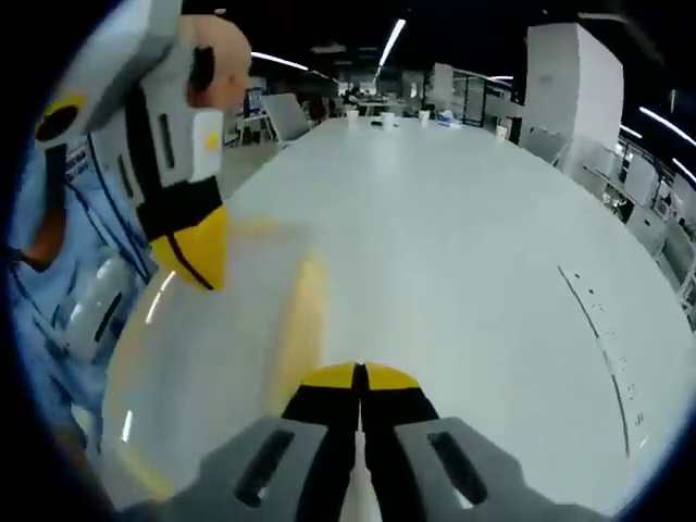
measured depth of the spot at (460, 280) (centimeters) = 22.9
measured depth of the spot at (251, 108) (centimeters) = 385.4
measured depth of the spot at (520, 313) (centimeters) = 18.9
